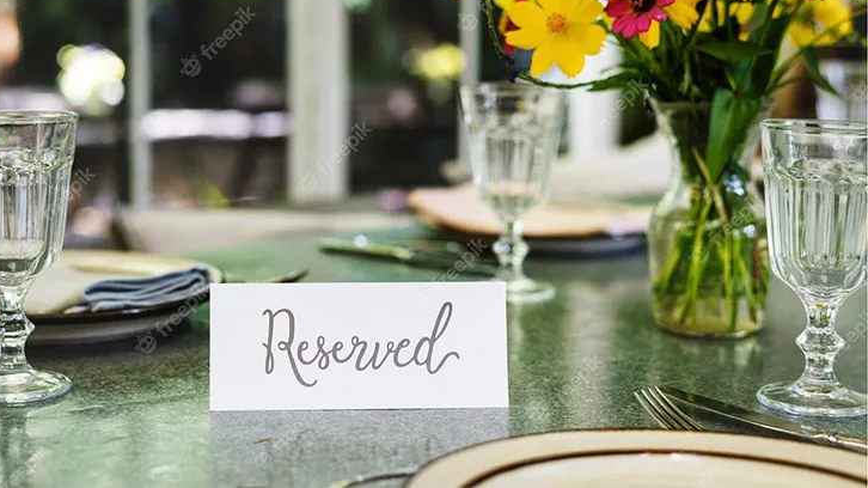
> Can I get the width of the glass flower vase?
3 inches
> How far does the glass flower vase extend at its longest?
6 inches
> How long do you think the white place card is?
6 inches
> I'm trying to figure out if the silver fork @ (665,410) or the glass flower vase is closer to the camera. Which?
the silver fork
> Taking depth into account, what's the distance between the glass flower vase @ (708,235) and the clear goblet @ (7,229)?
18 inches
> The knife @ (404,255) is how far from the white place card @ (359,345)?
17 inches
